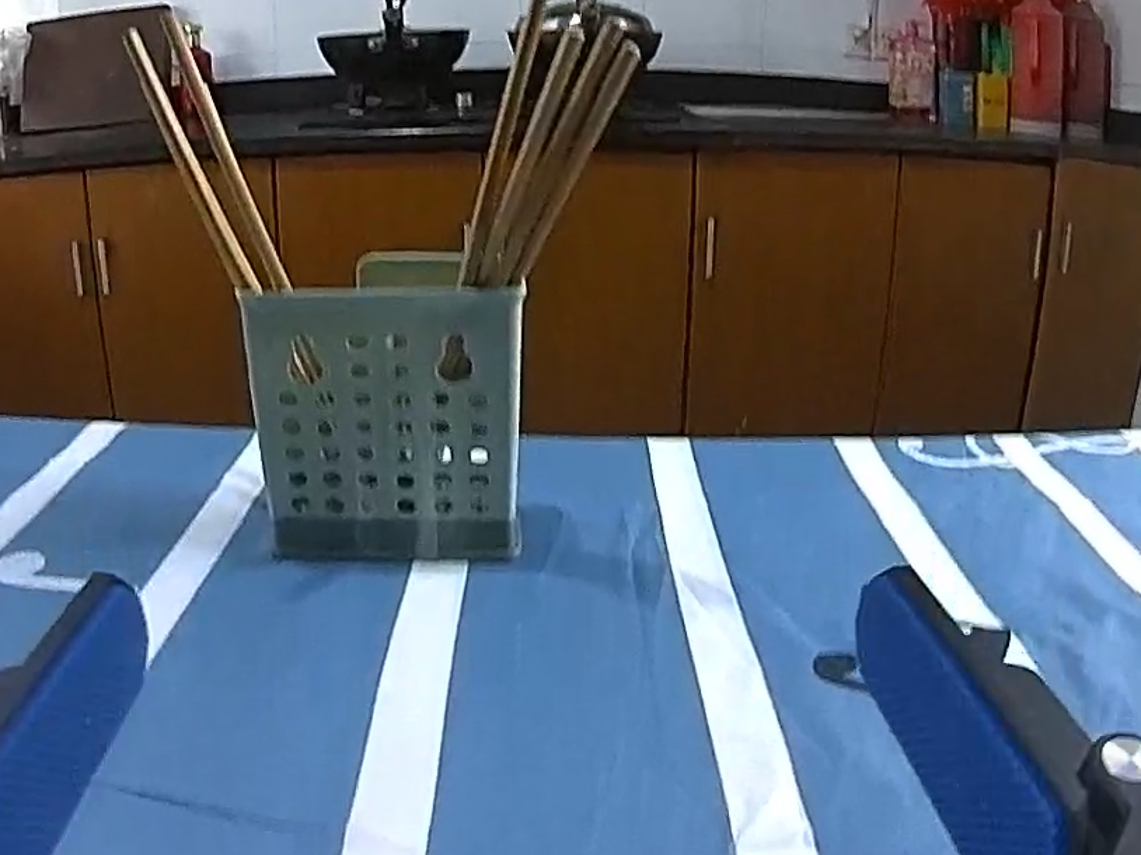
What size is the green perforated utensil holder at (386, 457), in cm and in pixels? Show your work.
True size ≈ 12.9 cm
Edges: (254, 414), (519, 414)
Size in pixels = 519 − 254 = 265 px
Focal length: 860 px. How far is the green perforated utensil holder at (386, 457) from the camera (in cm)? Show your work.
Distance = focal length × true size / size in pixels = 860 × 12.9 / 265 = 41.9 cm
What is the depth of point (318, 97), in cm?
200.4
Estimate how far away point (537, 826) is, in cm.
26.4
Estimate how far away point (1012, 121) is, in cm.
175.4
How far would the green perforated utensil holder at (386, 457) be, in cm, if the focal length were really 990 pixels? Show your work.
Distance = focal length × true size / size in pixels = 990 × 12.9 / 265 = 48.2 cm
